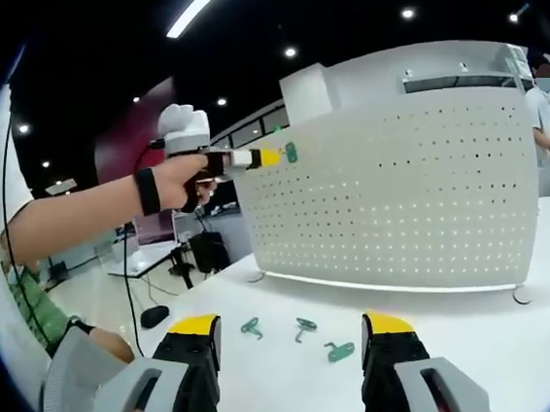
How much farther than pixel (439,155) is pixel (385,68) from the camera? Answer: Estimated 176.3 cm.
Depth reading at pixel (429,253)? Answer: Looks like 29.0 cm.
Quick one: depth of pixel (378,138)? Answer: 31.0 cm or so.
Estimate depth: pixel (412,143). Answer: Close to 27.2 cm.
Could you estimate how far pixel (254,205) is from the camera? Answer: 55.3 cm or so.
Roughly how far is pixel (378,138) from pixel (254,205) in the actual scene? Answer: 35.6 cm
